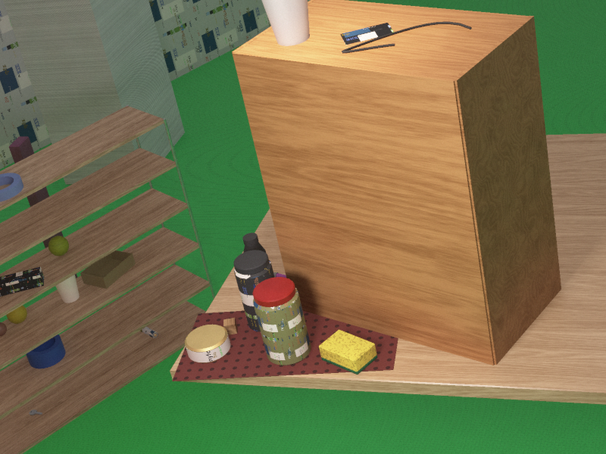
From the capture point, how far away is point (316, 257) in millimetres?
2257

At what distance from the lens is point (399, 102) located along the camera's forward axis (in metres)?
1.921

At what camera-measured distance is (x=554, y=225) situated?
218.9 centimetres

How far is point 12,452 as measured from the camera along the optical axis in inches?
130.37

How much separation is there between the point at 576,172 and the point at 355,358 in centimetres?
77.8

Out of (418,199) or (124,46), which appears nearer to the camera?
(418,199)

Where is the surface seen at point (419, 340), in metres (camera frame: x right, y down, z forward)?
(0.214, 0.209, 2.199)

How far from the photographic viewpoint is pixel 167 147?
4.749m

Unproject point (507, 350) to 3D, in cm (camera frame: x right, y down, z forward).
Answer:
(36.6, 22.1, 213.5)

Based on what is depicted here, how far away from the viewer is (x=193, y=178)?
4.536m

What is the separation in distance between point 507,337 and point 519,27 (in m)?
0.549

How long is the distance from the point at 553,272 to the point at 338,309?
41.3cm

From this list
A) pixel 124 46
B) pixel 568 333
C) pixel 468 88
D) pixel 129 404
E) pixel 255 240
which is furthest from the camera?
pixel 124 46

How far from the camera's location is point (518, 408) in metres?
3.077

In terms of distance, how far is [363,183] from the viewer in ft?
6.793

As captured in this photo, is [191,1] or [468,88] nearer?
[468,88]

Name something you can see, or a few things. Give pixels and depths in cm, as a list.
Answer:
- card [367,33]: 205.7 cm

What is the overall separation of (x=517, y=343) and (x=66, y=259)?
5.158 ft
